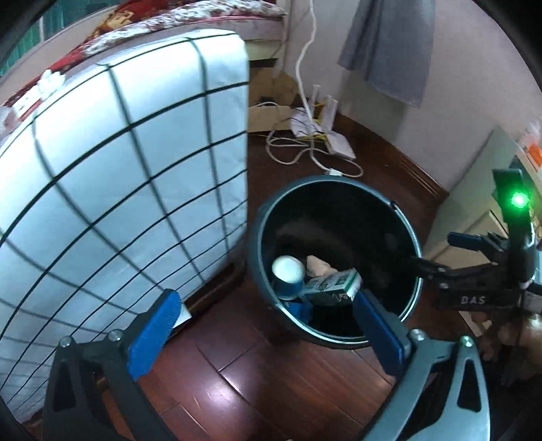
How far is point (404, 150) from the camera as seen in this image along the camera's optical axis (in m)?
0.643

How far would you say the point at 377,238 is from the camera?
12.75 inches

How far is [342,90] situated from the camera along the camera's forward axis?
0.684 meters

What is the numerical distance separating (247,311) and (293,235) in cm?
19.0

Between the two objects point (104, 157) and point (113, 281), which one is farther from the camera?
point (113, 281)

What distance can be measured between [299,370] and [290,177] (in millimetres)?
534

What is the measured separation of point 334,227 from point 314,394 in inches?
13.92

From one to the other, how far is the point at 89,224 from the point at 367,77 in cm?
73.9

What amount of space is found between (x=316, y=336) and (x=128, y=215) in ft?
0.619

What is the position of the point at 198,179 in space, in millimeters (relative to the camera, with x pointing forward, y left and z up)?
(140, 47, 37)

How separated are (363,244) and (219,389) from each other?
1.342 ft

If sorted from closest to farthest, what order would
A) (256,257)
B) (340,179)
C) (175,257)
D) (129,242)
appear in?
1. (129,242)
2. (175,257)
3. (256,257)
4. (340,179)

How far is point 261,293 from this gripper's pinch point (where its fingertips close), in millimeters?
80

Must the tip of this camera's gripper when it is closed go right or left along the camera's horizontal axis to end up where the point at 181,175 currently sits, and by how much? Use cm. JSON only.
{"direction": "left", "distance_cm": 5.4}

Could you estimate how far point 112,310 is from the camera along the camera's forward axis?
15.1 cm

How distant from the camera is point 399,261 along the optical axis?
0.275 meters

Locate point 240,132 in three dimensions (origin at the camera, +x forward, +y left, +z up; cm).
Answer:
(13.7, 1.7, 7.1)

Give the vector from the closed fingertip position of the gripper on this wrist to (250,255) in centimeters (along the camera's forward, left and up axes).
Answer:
(9.8, 1.6, 0.9)

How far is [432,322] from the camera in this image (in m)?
0.399

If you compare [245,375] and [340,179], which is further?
[245,375]

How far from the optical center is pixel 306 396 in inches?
12.84

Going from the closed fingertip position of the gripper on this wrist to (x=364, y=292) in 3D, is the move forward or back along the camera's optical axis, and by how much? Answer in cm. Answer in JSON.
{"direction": "back", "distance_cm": 3.1}

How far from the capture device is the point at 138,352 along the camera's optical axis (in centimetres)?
6.2

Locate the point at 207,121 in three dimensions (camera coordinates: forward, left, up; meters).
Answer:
(0.110, 0.035, 0.066)

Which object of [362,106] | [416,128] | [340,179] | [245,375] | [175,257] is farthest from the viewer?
[362,106]

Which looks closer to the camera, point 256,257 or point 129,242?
point 129,242

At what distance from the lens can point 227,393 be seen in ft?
1.060
